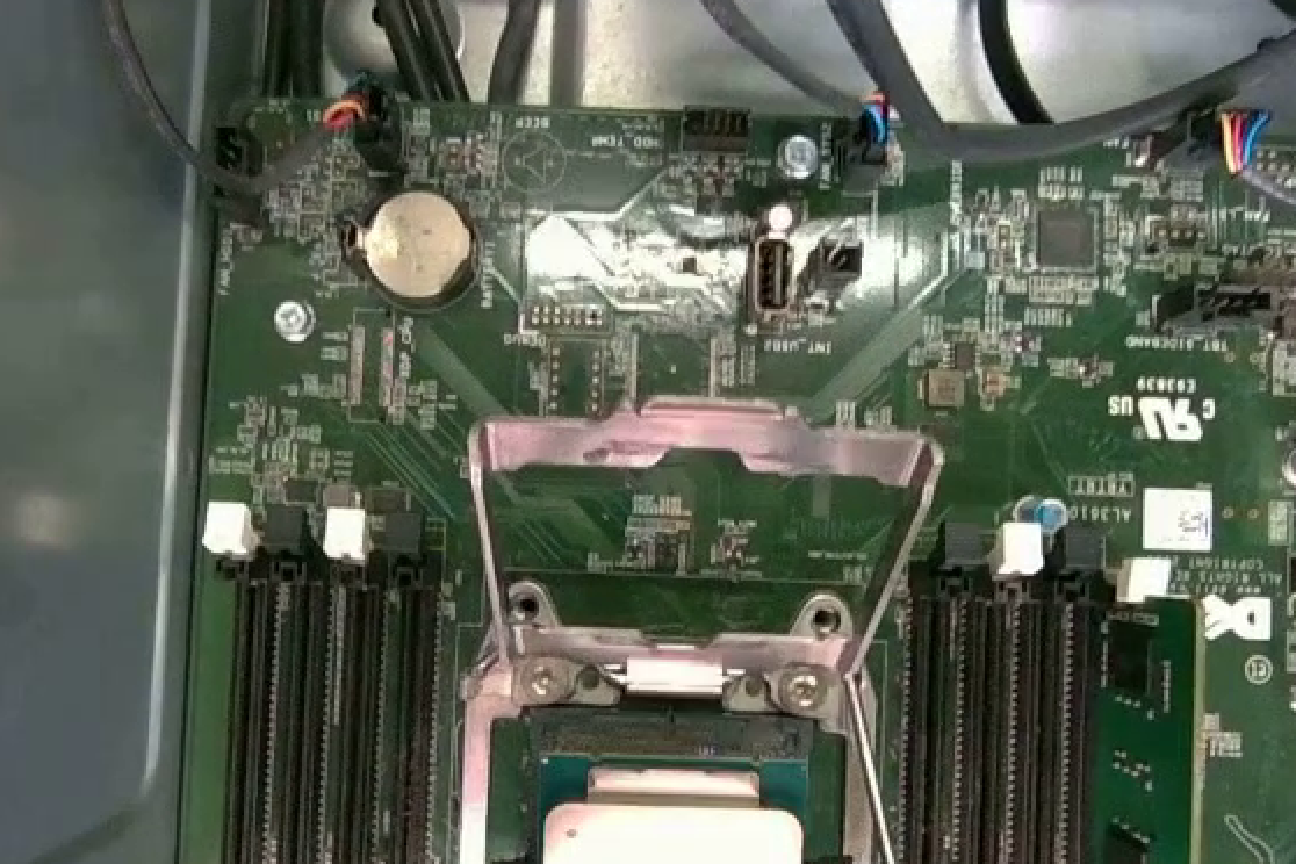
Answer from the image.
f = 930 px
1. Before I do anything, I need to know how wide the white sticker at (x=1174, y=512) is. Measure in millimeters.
13
